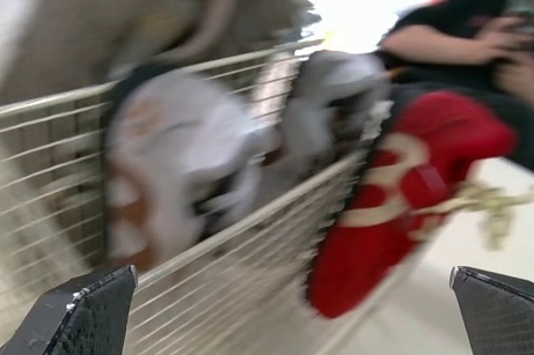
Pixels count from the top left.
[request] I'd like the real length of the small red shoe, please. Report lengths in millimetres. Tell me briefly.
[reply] Probably 155 millimetres.
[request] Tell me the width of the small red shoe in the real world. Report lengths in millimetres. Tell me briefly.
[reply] Around 52 millimetres, I'd say.
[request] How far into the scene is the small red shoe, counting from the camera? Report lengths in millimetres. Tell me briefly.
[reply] It's about 270 millimetres away.
